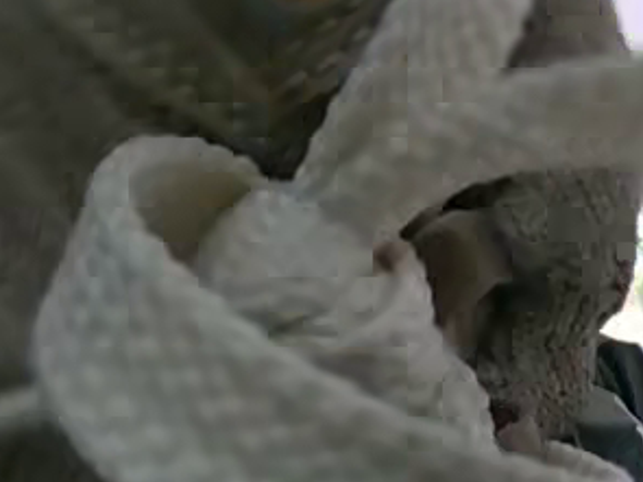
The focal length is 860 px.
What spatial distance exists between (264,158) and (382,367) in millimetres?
24

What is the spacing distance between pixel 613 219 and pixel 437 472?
35 mm

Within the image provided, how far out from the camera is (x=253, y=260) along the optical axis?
0.206 ft

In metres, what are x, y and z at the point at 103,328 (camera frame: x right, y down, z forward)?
(-0.015, 0.006, 0.062)

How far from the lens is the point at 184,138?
7.1cm

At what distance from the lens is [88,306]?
0.208 feet

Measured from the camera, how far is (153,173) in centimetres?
6.7

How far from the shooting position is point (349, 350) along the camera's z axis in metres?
0.060

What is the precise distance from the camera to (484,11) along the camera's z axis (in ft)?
0.206

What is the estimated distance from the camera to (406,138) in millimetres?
62

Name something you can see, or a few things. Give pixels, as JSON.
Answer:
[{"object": "white laces", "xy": [323, 446]}]

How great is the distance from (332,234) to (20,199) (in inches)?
1.60

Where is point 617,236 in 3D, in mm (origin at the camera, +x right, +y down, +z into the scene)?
(28, 0, 79)

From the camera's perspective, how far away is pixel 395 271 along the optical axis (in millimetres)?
64

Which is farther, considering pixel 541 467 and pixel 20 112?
pixel 20 112

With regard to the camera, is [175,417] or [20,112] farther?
[20,112]
